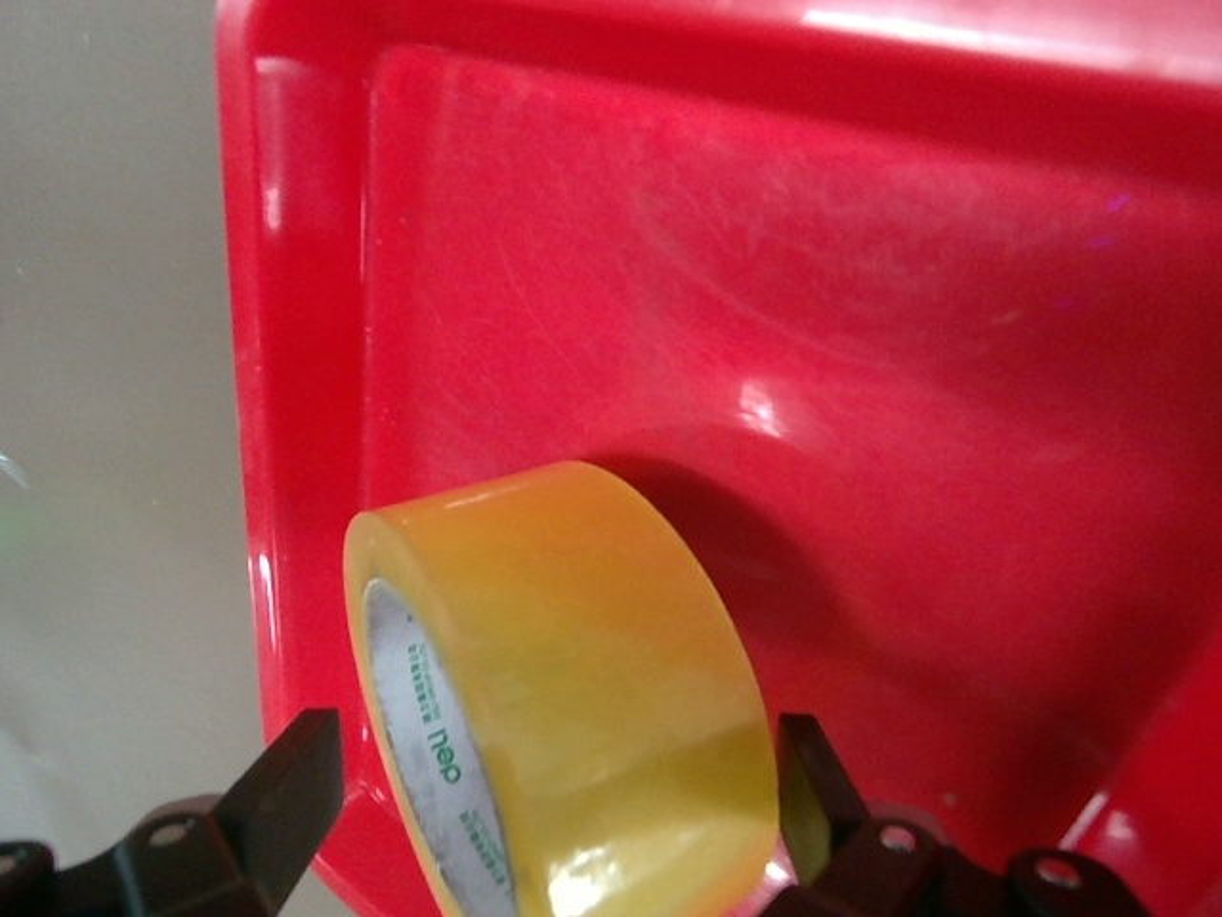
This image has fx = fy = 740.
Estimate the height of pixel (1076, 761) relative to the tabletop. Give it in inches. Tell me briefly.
Its height is 0.0 inches.

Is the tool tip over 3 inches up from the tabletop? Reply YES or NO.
NO

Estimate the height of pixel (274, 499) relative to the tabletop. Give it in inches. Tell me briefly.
It's 1.1 inches up.

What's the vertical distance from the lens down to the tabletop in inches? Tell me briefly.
It's 6.0 inches up.

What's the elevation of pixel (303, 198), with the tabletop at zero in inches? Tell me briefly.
Its height is 0.7 inches.

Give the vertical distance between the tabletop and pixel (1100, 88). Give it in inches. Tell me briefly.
It's 0.9 inches up.

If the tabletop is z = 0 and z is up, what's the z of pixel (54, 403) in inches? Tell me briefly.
It's 0.0 inches up.

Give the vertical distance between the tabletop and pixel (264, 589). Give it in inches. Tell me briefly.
Its height is 1.2 inches.

